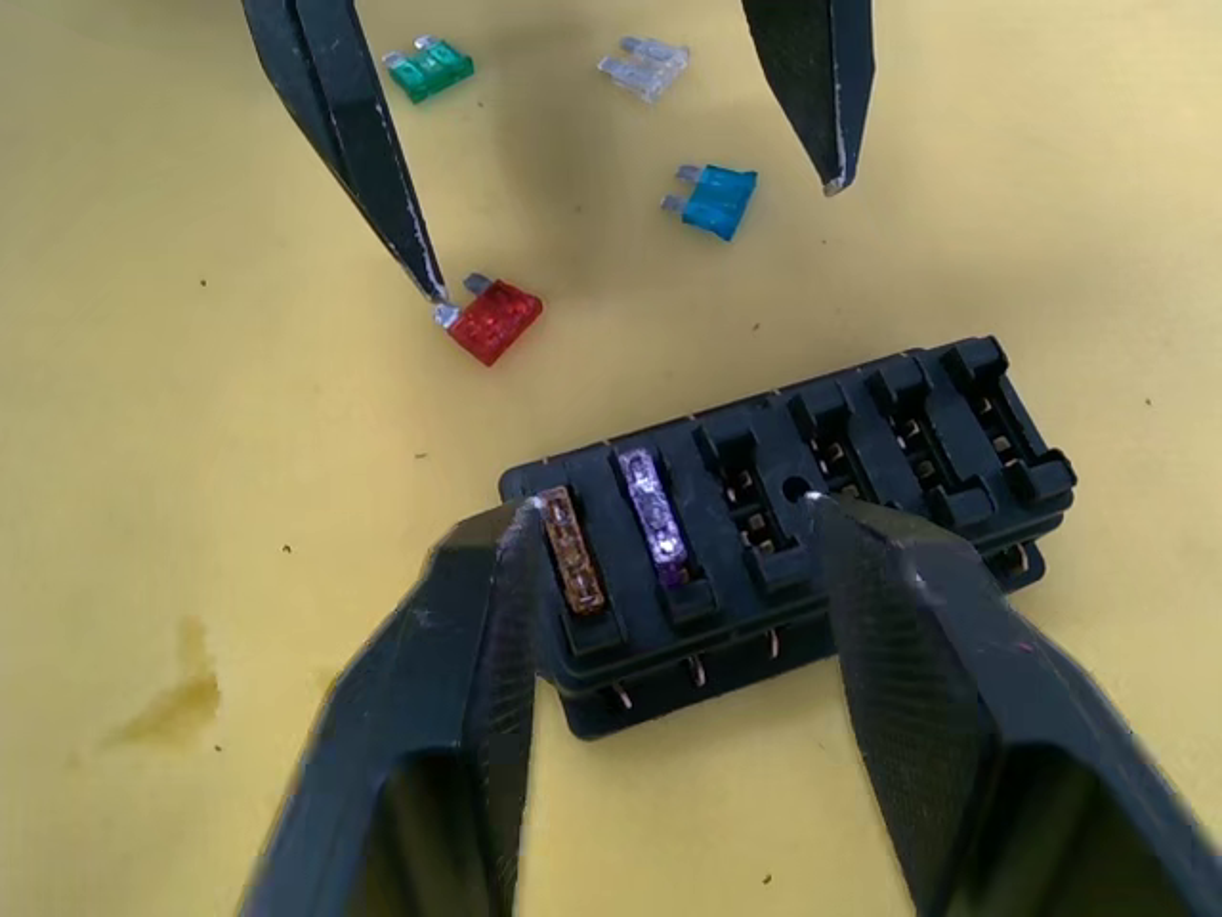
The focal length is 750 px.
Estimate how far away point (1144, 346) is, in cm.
16.8
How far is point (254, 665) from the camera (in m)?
0.14
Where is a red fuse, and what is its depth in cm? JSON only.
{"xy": [495, 321], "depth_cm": 16.2}
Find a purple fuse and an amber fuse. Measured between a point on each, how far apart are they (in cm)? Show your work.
Purple fuse: pixel (653, 518), depth ≈ 12.3 cm
Amber fuse: pixel (571, 549), depth ≈ 12.1 cm
Gap across the image ≈ 1.4 cm
Depth gap = 12.3 − 12.1 = 0.2 cm
Distance = √(gap across the image² + depth gap²) = √(1.4² + 0.2²) = 1.4 cm
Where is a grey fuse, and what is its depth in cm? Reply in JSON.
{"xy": [646, 71], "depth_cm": 19.4}
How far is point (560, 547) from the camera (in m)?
0.12
